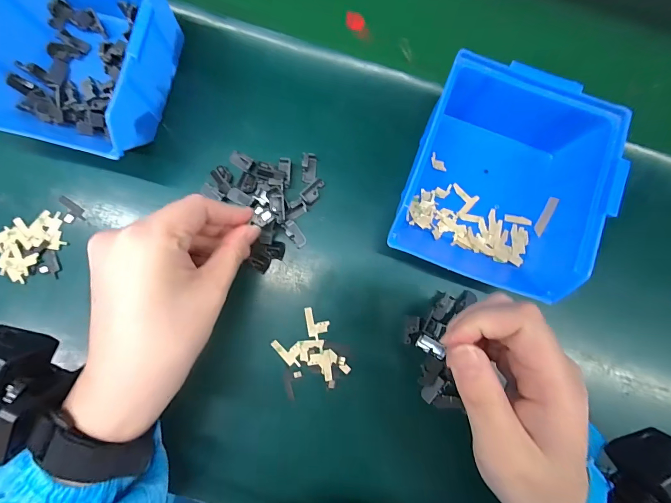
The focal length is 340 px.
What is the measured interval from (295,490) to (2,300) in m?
0.259

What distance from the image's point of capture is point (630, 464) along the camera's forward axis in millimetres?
189

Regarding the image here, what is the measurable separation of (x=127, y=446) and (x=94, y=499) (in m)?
0.037

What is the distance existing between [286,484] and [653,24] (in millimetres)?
980

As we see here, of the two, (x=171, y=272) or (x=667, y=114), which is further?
(x=667, y=114)

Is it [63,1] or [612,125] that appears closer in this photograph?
[612,125]

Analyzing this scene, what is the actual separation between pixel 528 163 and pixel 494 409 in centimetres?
20.3

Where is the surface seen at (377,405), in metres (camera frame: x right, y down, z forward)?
(0.031, 0.115, 0.252)

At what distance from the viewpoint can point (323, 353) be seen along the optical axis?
256 millimetres

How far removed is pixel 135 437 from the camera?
0.176m

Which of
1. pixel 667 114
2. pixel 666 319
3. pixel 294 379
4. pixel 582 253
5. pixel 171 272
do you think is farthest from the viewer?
pixel 666 319

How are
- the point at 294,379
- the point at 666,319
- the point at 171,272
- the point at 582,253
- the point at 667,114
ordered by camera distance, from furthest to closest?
the point at 666,319 > the point at 667,114 > the point at 294,379 > the point at 582,253 > the point at 171,272

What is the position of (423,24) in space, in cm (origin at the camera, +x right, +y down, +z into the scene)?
(25.6, -65.6, 97.8)

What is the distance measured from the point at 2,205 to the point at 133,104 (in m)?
0.139

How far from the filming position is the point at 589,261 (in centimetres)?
20.8

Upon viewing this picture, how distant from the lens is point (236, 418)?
0.253m

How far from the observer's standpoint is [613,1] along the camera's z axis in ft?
2.340

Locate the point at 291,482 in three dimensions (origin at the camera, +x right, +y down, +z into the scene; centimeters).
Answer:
(-3.2, 17.0, 24.9)

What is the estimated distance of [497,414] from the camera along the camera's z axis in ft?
0.524

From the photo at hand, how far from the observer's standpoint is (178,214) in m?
0.179

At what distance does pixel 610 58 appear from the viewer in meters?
0.738

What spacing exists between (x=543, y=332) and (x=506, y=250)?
12.4 centimetres

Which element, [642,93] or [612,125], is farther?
[642,93]
